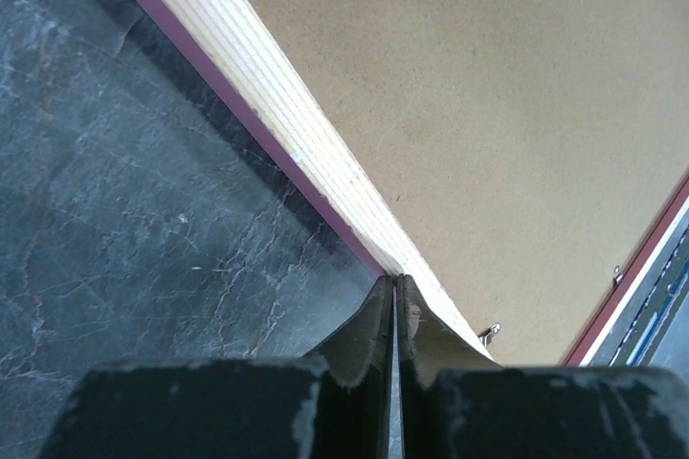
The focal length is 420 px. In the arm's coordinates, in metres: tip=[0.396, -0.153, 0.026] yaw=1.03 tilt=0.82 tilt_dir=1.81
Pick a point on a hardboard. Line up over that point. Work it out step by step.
Hardboard: pixel (522, 112)
Going straight down, the gripper lands at: (369, 268)
Offset right in the image ≈ 0.082 m
Offset up in the image ≈ 0.055 m
Image right, in the arm's axes = (cos(yaw), sin(yaw)) = (cos(1.03), sin(1.03)) = (0.515, 0.857)
Image up, in the arm's axes = (-sin(yaw), cos(yaw)) = (-0.857, 0.515)
Move = offset right × image right + offset up × image up = 0.082 × (0.515, 0.857) + 0.055 × (-0.857, 0.515) = (-0.005, 0.099) m
Goal = tip + move = (0.396, -0.153) + (-0.005, 0.099) = (0.391, -0.054) m
Distance to move = √((-0.005)² + 0.099²) = 0.099 m
Already lined up (within 0.02 m)? 0.099 ≥ 0.02, so no
